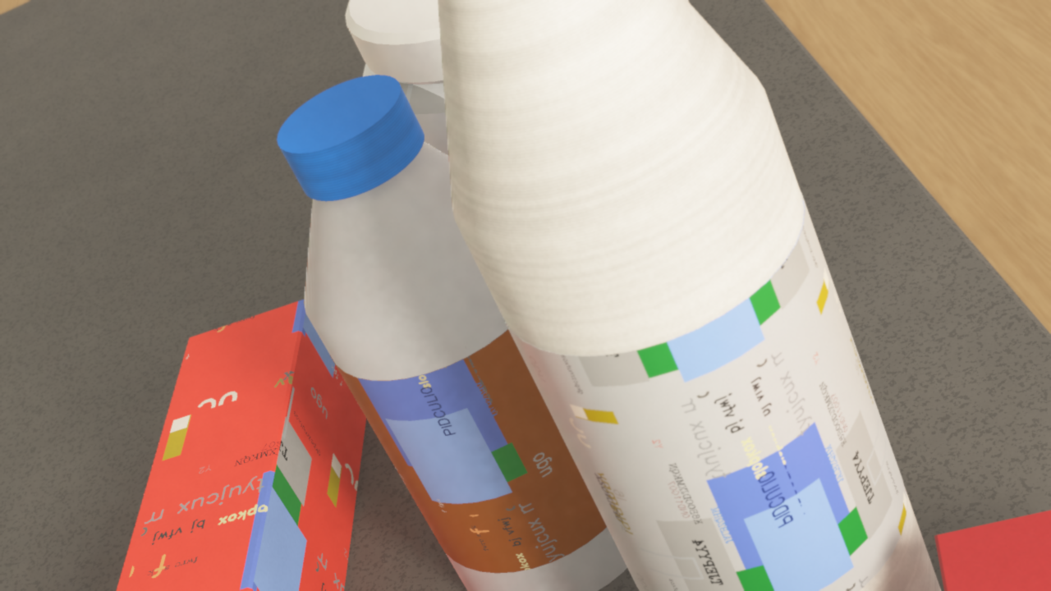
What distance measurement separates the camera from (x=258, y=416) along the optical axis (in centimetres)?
44.6

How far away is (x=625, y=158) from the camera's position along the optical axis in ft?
0.87

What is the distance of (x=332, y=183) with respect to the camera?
354 millimetres

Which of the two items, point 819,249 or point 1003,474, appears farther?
point 1003,474

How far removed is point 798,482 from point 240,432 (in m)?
0.19

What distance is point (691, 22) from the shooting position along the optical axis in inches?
10.82

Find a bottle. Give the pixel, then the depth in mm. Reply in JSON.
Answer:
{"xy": [435, 350], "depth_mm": 362}

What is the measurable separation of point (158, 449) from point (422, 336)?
0.413 ft

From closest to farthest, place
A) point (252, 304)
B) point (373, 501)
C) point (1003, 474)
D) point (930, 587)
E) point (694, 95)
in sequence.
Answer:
1. point (694, 95)
2. point (930, 587)
3. point (1003, 474)
4. point (373, 501)
5. point (252, 304)

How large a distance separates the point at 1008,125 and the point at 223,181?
1145 millimetres

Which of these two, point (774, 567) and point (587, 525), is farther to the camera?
point (587, 525)

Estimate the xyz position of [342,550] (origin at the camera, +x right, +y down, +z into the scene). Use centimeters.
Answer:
(-5.1, 7.1, 45.2)

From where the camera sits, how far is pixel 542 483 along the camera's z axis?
1.270 feet

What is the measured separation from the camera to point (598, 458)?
1.005 ft

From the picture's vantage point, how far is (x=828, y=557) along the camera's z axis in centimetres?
31.3

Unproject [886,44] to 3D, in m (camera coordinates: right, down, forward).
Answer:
(0.412, -0.286, 1.862)

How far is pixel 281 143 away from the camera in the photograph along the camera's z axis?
35.9 centimetres

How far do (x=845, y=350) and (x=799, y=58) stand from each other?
291 millimetres
